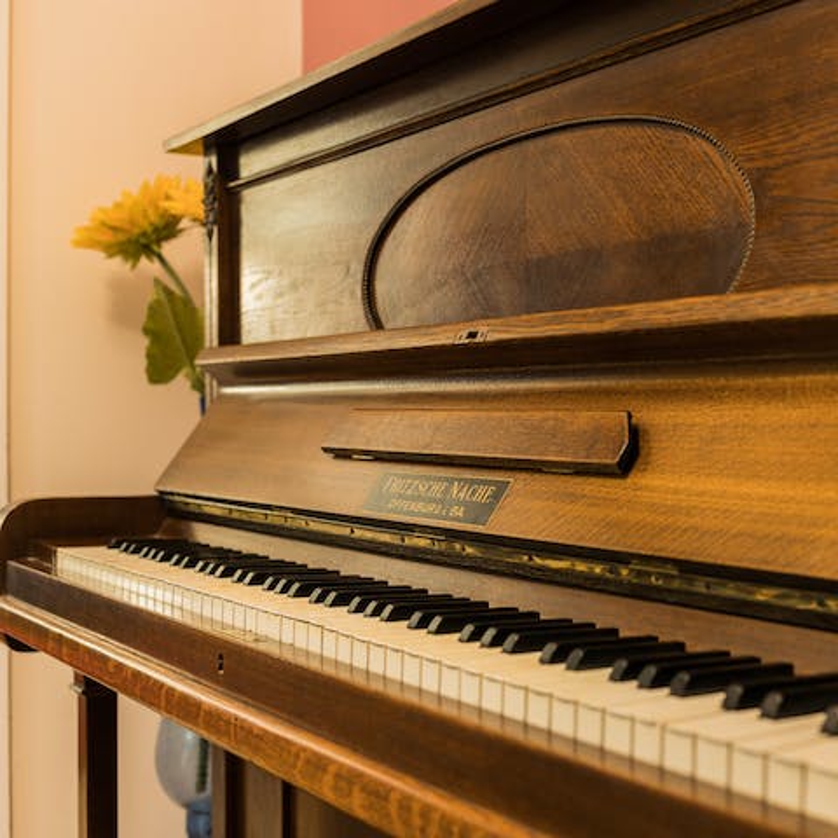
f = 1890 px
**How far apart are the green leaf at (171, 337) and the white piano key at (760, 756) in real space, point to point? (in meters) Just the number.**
1.35

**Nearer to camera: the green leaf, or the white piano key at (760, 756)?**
white piano key

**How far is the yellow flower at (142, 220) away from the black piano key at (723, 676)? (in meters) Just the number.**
1.23

